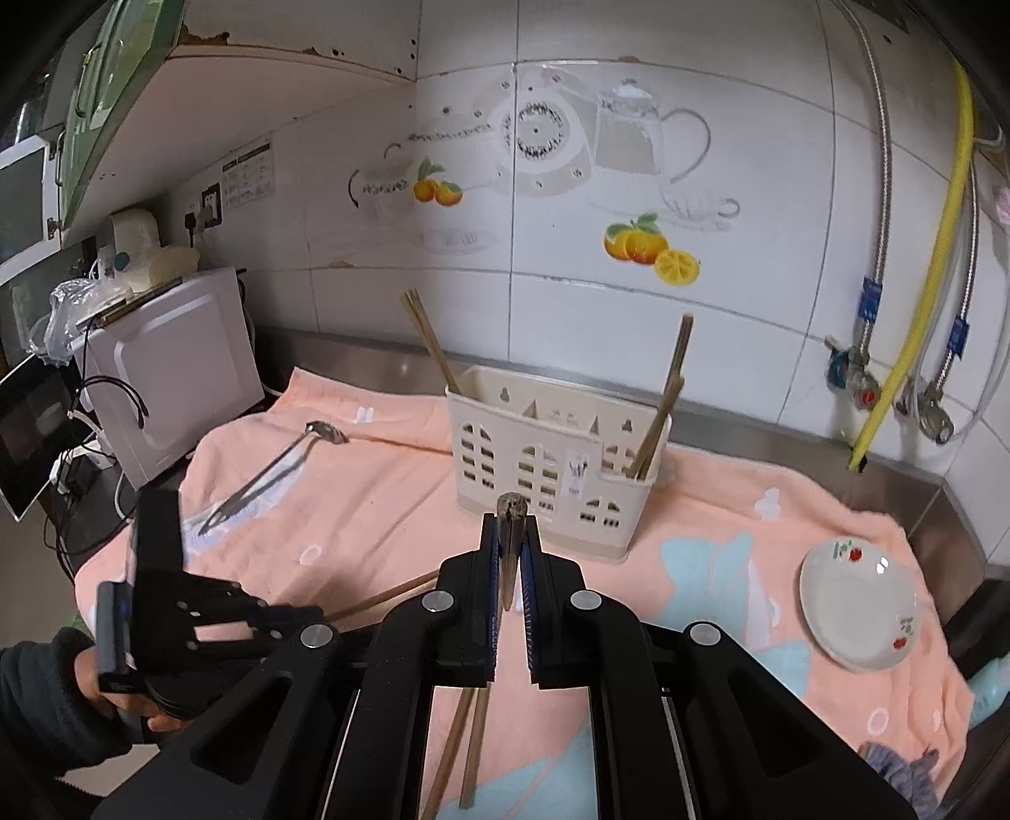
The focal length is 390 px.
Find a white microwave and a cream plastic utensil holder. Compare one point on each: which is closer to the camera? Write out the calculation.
White microwave: at (184, 351), depth: about 41.3 cm
Cream plastic utensil holder: at (541, 439), depth: about 31.1 cm
Depths: 31.1 < 41.3
Closer: cream plastic utensil holder
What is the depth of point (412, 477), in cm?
45.1
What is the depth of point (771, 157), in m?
0.23
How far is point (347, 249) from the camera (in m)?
0.46
